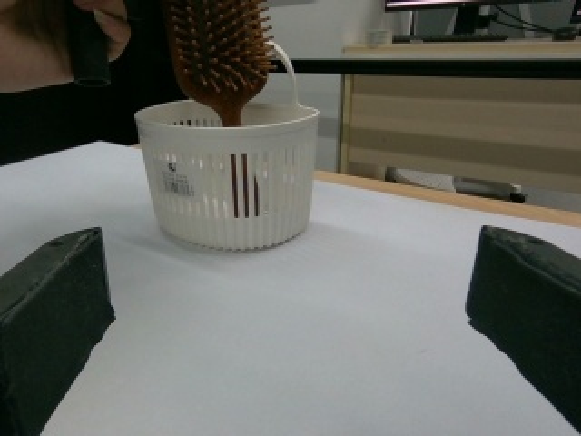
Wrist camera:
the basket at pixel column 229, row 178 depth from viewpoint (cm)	29
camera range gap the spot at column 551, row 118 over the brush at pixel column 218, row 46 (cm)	91
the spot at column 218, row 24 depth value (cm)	29
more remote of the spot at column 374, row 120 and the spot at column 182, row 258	spot at column 374, row 120
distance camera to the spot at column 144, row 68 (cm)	132
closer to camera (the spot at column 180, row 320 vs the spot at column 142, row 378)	spot at column 142, row 378
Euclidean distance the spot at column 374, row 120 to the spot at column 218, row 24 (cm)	124
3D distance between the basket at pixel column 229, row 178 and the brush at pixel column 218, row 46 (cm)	10
